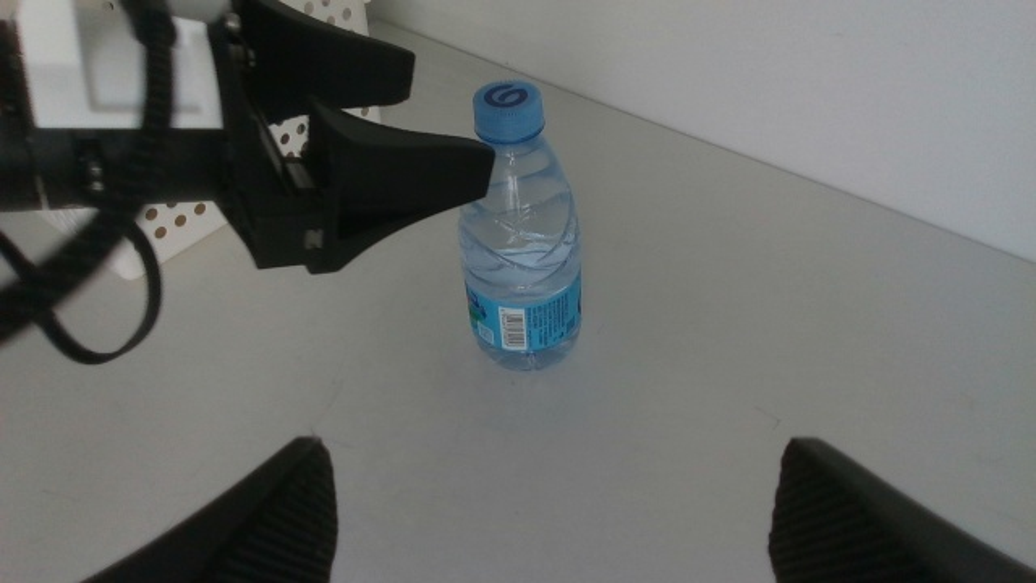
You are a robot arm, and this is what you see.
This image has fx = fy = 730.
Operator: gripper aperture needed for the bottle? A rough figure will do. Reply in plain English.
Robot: I'd put it at 60 millimeters.
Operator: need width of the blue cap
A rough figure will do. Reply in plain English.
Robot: About 31 millimeters, judging by the image.
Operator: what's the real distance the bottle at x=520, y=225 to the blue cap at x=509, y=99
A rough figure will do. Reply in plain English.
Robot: Roughly 60 millimeters in a straight line.
